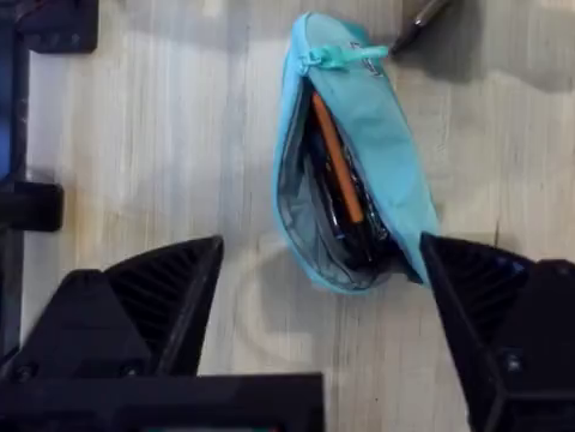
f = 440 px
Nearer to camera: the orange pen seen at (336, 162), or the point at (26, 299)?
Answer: The orange pen seen at (336, 162).
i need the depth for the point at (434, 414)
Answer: Approx. 0.382 meters.
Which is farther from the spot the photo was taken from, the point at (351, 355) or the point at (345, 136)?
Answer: The point at (351, 355).
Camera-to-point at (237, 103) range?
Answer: Approx. 0.407 meters.
